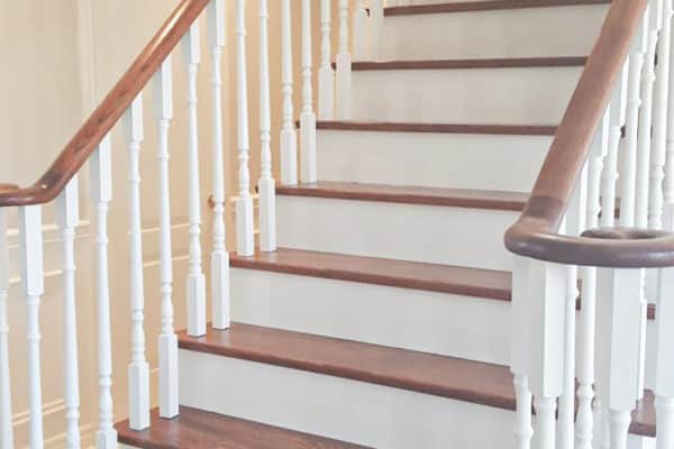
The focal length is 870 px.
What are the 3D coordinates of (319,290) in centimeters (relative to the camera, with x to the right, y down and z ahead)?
(-5, 20, 264)

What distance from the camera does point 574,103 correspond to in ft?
5.09

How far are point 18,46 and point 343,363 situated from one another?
1.73 meters

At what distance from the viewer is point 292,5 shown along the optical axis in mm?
4625

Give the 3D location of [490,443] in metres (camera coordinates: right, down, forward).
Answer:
(0.38, 0.54, 2.15)

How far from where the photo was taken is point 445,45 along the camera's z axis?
134 inches

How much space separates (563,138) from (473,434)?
3.13 ft

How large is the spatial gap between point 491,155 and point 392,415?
964 millimetres

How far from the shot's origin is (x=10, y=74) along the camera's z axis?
3125 mm

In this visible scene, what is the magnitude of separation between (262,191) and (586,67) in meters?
1.50

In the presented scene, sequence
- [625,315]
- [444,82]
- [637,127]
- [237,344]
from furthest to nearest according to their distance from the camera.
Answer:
[444,82]
[237,344]
[637,127]
[625,315]

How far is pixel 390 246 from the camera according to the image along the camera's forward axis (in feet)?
9.05

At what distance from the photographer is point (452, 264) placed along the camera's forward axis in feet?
8.73

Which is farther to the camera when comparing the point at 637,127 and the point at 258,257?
the point at 258,257

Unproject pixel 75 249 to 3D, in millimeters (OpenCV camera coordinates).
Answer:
(-1024, 99, 3406)

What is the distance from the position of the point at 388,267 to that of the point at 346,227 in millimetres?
276

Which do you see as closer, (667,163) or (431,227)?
(667,163)

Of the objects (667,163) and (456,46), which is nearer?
(667,163)

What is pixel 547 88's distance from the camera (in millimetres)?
2951

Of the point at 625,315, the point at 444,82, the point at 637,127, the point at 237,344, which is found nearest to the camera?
the point at 625,315

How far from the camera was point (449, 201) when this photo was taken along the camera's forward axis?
2.62 metres

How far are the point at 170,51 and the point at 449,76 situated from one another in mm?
1122

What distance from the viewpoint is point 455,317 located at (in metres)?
2.42
